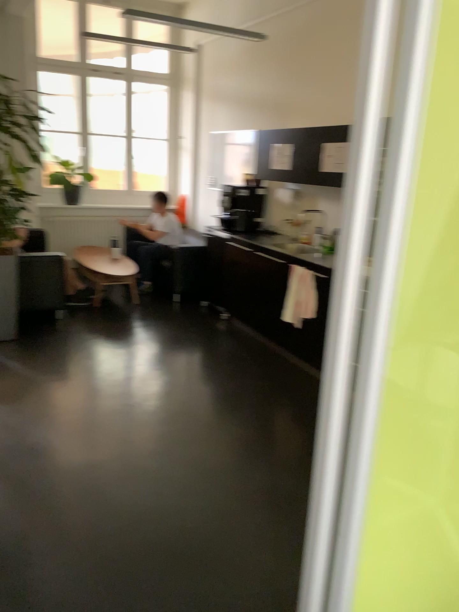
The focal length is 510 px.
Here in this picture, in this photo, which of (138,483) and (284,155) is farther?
(284,155)

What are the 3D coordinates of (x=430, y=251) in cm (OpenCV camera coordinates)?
(42, -10, 106)

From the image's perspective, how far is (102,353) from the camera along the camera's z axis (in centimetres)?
416

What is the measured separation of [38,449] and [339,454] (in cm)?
211

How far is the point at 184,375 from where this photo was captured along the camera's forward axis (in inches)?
152

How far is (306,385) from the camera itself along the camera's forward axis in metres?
3.75

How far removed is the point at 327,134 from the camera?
4.17m

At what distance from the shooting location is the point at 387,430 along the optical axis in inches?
47.1

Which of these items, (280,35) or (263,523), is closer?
(263,523)

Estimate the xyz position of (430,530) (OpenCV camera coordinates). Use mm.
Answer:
(567, 650, 1431)

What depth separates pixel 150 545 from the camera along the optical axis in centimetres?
215

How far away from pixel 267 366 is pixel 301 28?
2.93 meters

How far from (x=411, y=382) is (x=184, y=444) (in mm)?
1942

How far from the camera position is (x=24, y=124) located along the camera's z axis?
396cm

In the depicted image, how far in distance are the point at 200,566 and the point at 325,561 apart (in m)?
0.97

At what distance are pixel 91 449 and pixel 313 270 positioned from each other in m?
2.11

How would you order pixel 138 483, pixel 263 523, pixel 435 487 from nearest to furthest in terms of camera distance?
pixel 435 487 < pixel 263 523 < pixel 138 483

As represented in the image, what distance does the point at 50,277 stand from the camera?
188 inches

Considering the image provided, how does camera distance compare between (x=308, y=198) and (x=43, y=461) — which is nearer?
(x=43, y=461)

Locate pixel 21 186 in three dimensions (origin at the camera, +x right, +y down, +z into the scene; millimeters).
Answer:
(-1634, -890, 4020)

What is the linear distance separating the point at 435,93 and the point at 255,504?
6.65ft

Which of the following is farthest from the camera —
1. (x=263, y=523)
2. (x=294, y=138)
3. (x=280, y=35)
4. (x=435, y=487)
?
(x=280, y=35)

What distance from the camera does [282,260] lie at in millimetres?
4199
